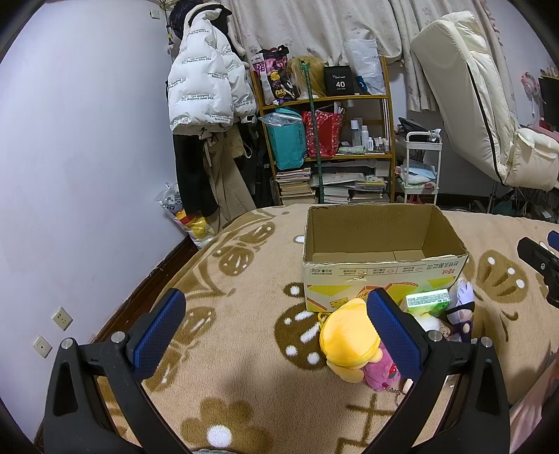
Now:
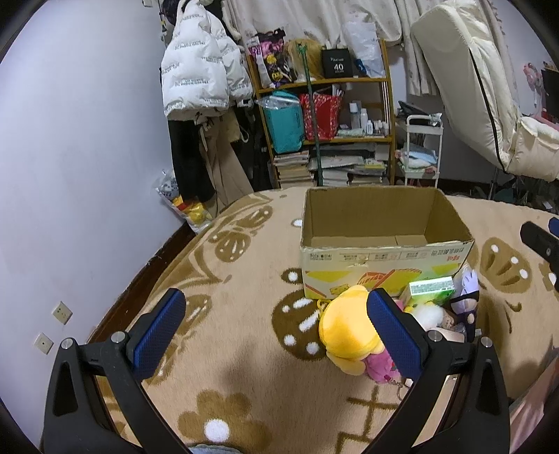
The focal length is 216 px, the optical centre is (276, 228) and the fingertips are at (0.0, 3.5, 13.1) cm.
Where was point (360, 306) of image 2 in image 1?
[359, 317]
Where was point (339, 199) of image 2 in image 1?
[340, 216]
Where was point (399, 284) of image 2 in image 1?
[397, 296]
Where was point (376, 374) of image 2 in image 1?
[374, 381]
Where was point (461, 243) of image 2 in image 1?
[455, 257]
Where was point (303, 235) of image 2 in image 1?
[305, 251]
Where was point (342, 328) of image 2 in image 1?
[342, 338]
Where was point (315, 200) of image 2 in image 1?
[317, 218]
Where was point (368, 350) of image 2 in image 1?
[367, 358]
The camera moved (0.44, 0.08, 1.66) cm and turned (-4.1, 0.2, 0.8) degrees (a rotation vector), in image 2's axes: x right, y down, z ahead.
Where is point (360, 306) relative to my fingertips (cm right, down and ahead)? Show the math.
Same point in image 1: (359, 317)
Lens distortion: too large to triangulate
Depth ≈ 23.0 cm
Right of the camera ≈ 9.9 cm
Down from the camera ≈ 9.3 cm
From the fingertips = (right, down, depth) − fingertips = (9.9, 9.3, 23.0) − (0.0, 3.5, 13.1) = (9.9, 5.8, 9.9) cm
Between the fingers? no
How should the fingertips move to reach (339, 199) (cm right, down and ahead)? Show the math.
Same point in image 1: (340, 216)
Lens distortion: small
Corrected for the turn = (340, 216) rotated by (4.1, -0.2, -0.8) degrees = (339, 200)
Parallax in y = 200 − 199 = 1 px, too small to triangulate
Depth ≈ 35.3 cm
Right of the camera ≈ 10.7 cm
Down from the camera ≈ -4.9 cm
From the fingertips = (right, down, depth) − fingertips = (10.7, -4.9, 35.3) − (0.0, 3.5, 13.1) = (10.7, -8.4, 22.2) cm
Between the fingers? no
